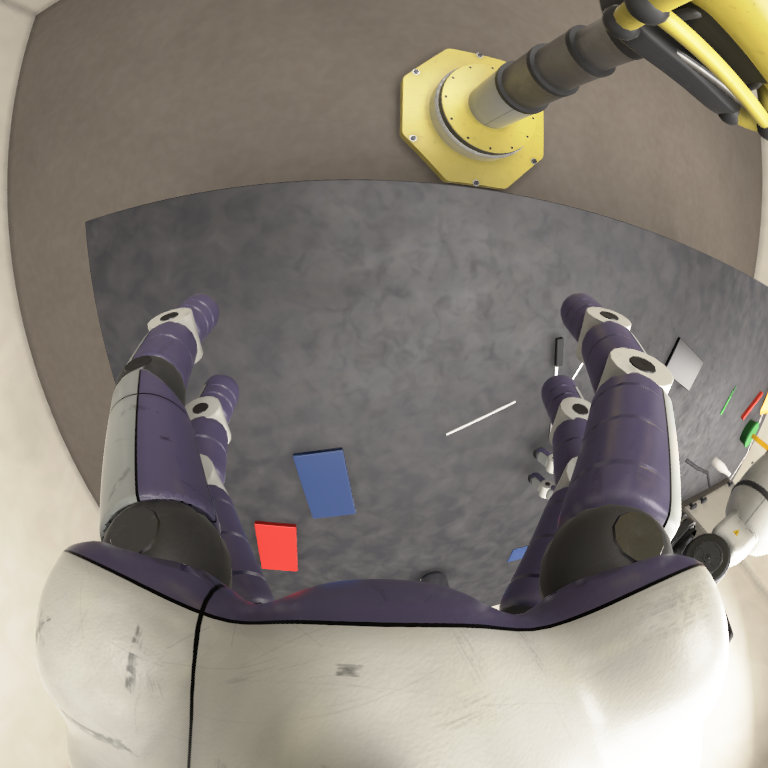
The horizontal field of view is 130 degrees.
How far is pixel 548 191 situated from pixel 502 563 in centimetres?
135.0

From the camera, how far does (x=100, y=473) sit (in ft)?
4.63

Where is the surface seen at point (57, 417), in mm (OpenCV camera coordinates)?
(-1780, 183, 1222)

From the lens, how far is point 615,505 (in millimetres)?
55

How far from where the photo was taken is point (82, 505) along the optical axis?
136.2 centimetres

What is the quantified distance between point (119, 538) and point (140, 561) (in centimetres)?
1.2

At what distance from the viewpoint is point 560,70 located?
16.71 inches

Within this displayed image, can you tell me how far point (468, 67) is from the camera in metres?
0.73

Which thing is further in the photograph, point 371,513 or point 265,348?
point 371,513

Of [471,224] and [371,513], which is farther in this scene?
[371,513]

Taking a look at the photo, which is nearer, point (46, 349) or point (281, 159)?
point (281, 159)

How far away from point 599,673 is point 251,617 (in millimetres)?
51

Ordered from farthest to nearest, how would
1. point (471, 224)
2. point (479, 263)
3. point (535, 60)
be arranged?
point (535, 60) > point (479, 263) > point (471, 224)

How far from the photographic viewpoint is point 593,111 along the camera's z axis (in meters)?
0.93

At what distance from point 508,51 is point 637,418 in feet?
5.17

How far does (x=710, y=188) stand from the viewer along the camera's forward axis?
1.10 m

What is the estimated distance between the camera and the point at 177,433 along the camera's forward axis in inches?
3.14

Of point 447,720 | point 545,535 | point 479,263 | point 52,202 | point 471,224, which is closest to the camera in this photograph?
point 447,720

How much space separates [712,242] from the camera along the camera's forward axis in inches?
49.64

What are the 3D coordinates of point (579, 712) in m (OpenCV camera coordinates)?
(0.026, 0.043, 0.023)

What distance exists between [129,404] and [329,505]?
1.762 feet

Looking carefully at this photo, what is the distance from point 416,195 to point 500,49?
1235 mm

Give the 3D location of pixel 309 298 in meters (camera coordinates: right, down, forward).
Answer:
(-0.096, -0.110, 0.418)
